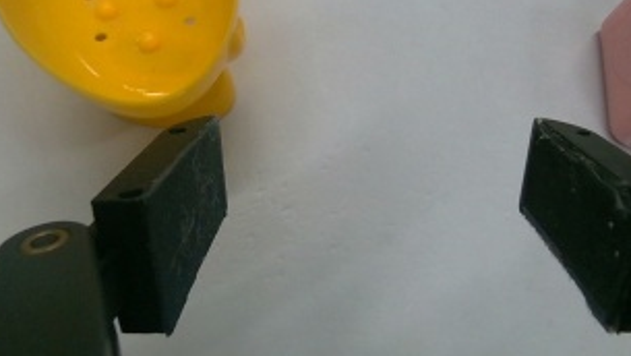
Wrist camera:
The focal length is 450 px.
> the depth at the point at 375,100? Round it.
roughly 8 inches
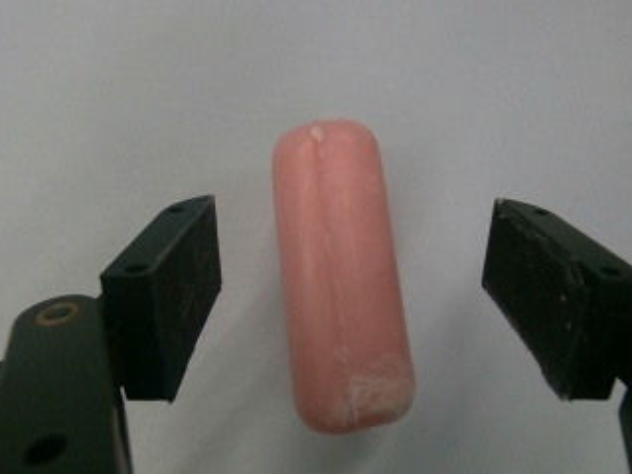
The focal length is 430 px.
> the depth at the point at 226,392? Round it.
roughly 6 inches
